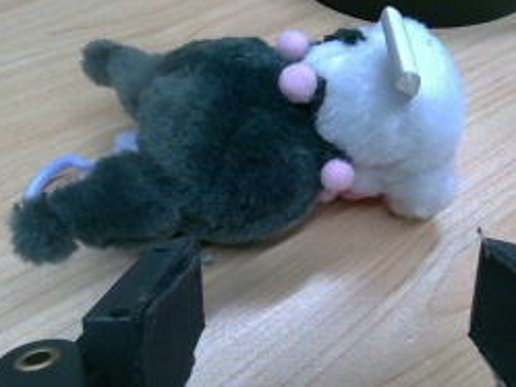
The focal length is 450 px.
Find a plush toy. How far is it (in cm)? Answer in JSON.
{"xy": [301, 123], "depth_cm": 12.5}
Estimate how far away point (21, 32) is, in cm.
22.7
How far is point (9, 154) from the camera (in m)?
0.18
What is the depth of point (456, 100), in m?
0.13
